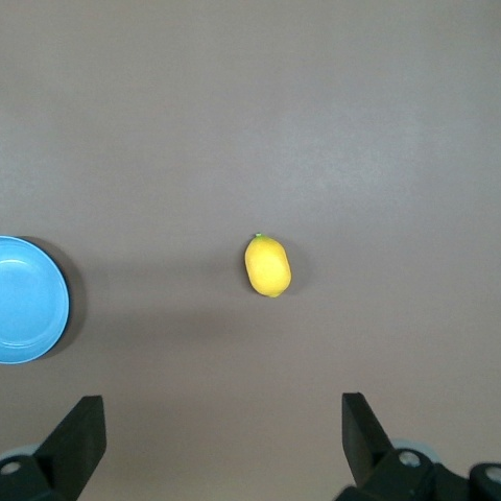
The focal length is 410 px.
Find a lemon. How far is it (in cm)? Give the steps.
Position in the image: (265, 258)
Edges: (259, 234), (275, 297)
Span in pixels = √((275 - 259)² + (297 - 234)²) = 65 px
Physical span ≈ 9.0 cm
Depth = focal length · physical span / span in pixels = 410 · 9.0 / 65 = 56.8 cm
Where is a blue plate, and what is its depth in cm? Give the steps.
Position in the image: (3, 291)
Edges: (4, 236), (4, 362)
Span in pixels = 362 - 236 = 126 px
Physical span ≈ 19.5 cm
Depth = focal length · physical span / span in pixels = 410 · 19.5 / 126 = 63.5 cm
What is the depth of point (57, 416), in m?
0.647
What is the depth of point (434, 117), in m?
0.570
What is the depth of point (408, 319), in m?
0.604
